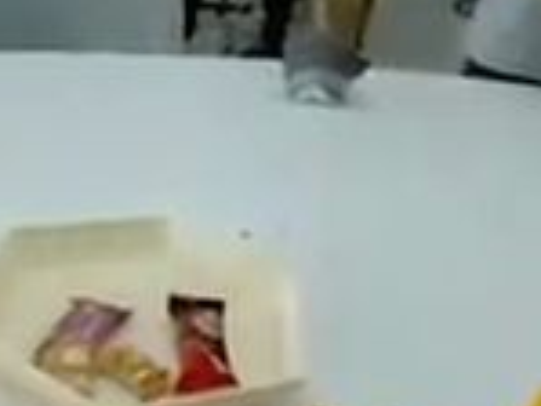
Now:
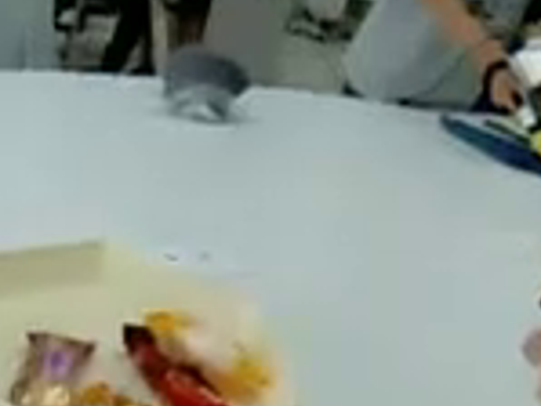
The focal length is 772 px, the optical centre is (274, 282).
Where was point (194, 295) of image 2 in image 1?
[238, 270]
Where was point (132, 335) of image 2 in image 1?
[176, 304]
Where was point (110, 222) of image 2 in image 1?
[191, 200]
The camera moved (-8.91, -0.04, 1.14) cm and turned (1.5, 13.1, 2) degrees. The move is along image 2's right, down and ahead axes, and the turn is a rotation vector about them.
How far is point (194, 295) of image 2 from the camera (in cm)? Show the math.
Match in image 1: (238, 270)
Lens distortion: small
Corrected for the turn = (238, 270) rotated by (-1.5, -13.1, -2) degrees = (56, 295)
Disparity in x = 56 − 194 = -138 px
Pixels from centre = 56 − 274 = -218 px
Depth = (focal length × move right − pixels from centre × move ahead) ÷ disparity = (772 × (-8.91) − (-218) × 1.14) ÷ (-138) = (-6878.52 − (-248.52)) ÷ (-138) = -6630 ÷ (-138) = 48.0 cm
